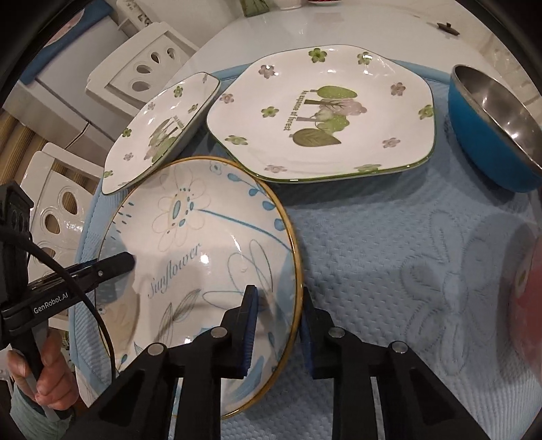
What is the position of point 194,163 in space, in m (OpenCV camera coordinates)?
(-0.062, -0.060, 0.150)

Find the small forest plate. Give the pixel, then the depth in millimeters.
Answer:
(159, 132), 221 millimeters

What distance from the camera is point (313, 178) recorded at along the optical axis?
0.109 m

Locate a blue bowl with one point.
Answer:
(491, 135)

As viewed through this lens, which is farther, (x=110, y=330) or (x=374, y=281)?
(x=110, y=330)

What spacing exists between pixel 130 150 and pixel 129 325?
0.773 feet

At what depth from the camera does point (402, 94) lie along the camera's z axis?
0.122m

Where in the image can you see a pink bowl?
[527,305]

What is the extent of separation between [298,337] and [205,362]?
0.237ft

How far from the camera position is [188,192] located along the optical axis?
0.526ft

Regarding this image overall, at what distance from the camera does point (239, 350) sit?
0.073m

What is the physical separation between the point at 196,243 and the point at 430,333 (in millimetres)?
180

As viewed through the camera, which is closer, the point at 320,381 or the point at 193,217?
the point at 320,381

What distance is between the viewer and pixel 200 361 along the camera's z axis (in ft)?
0.202

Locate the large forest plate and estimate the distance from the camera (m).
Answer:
[322,112], 0.157 m

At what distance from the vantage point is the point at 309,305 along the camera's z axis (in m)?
0.100

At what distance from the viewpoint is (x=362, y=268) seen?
120 mm

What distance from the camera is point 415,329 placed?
10.0 centimetres

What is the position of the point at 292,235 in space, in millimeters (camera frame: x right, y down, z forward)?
(11, -2, 116)

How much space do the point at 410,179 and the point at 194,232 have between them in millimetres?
169

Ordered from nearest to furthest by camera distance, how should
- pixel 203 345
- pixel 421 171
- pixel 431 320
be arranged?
pixel 203 345 < pixel 431 320 < pixel 421 171
